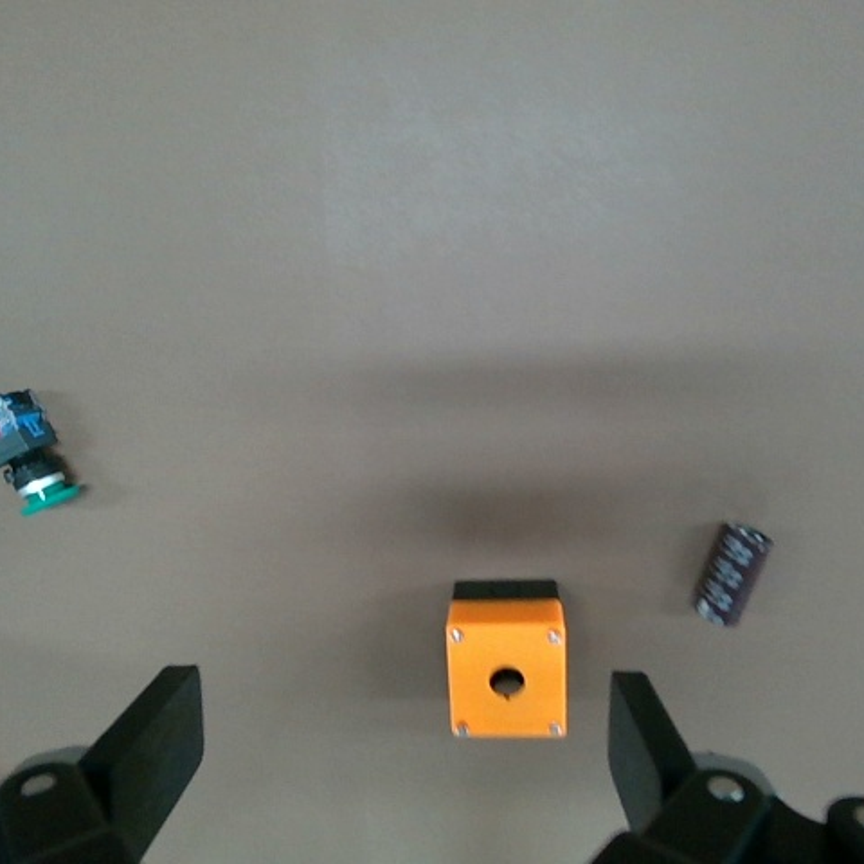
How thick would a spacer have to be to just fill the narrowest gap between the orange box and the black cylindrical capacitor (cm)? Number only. 8.8
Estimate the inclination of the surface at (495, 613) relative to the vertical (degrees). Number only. 0
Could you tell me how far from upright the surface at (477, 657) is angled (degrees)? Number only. 87
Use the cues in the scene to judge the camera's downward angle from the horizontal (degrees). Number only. 74
